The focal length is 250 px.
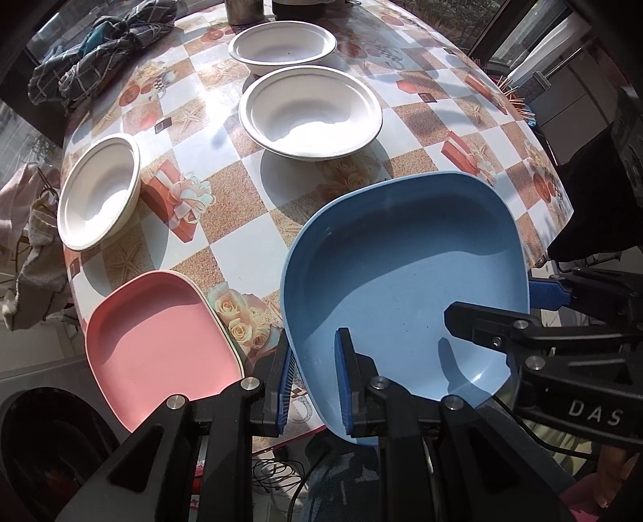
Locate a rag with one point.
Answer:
[43,231]

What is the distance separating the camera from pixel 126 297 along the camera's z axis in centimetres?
17.0

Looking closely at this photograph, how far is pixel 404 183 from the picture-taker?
0.375 ft

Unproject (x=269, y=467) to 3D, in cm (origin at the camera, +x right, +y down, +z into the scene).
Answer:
(-16.1, 68.5, 66.5)

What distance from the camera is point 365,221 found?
0.410 ft

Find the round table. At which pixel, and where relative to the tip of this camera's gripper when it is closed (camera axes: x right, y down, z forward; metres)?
(422, 133), offset (0.127, -0.202, 0.109)

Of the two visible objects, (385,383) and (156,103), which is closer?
(385,383)

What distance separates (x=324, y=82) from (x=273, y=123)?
0.239ft

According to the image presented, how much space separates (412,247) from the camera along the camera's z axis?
0.136 metres

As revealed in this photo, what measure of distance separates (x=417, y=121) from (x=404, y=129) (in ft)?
0.098

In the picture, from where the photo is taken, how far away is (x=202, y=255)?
20.7 centimetres

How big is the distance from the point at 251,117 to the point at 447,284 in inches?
8.15

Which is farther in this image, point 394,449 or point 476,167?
point 476,167

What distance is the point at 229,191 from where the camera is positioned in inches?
8.42

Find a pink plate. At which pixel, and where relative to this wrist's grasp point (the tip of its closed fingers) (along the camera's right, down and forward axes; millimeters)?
[157, 333], offset (-139, 18, 51)

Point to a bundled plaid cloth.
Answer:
(96, 43)

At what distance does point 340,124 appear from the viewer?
0.759 ft

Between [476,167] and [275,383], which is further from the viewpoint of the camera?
[476,167]

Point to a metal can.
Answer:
[243, 10]

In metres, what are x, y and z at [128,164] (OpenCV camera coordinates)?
(-0.216, -0.125, 0.204)

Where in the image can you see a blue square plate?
(402,273)

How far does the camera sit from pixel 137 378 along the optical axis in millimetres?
171

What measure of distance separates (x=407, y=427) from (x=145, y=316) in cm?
21.6
